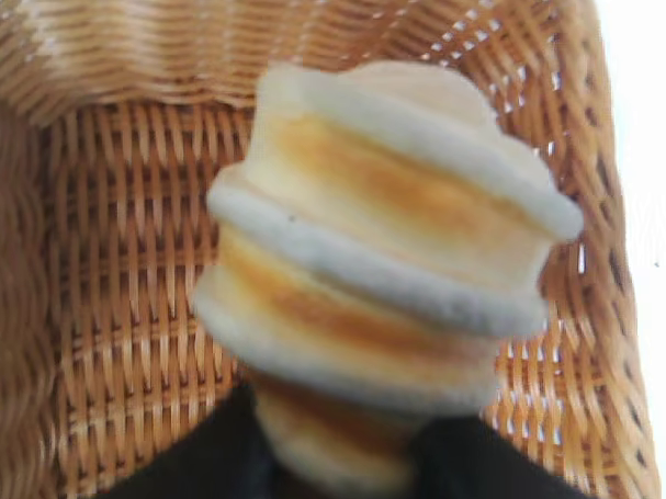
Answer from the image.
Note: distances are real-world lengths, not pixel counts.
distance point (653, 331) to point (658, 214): 0.054 meters.
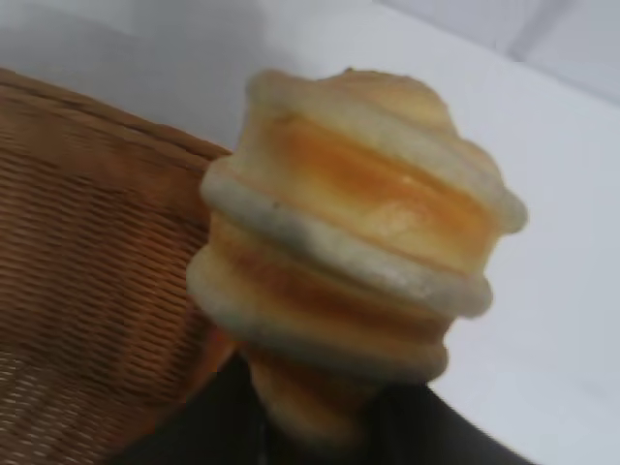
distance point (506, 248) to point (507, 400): 0.102 meters.
